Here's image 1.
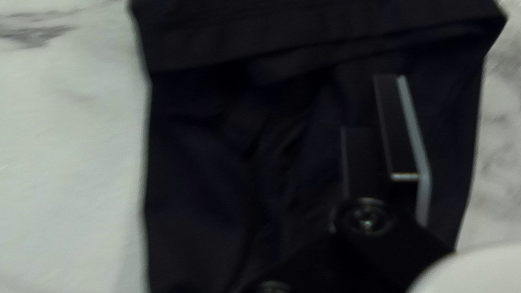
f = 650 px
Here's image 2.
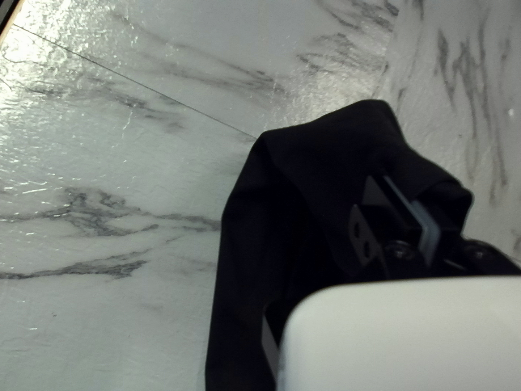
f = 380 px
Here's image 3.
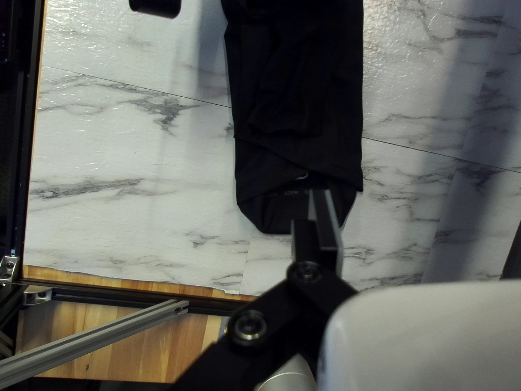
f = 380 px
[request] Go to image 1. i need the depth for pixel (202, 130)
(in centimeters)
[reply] approx. 34.9cm
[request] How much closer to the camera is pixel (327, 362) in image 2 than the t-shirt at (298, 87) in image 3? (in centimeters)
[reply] 43.2cm
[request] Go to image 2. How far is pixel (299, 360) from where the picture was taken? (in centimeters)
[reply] approx. 6.9cm
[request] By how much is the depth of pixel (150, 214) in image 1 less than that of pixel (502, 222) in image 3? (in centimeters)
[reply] 28.7cm
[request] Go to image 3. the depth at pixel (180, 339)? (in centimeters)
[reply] approx. 60.8cm
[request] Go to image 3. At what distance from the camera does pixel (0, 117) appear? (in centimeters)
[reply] approx. 121.8cm
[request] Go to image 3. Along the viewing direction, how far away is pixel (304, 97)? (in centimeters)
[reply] approx. 50.5cm
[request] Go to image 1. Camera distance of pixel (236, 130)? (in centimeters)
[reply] approx. 34.7cm
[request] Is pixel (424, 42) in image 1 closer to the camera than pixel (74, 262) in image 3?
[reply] yes
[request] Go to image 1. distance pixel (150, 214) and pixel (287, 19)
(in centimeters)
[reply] approx. 12.9cm
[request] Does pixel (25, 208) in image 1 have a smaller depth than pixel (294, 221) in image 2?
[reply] no
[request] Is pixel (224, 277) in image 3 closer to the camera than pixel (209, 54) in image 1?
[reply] no
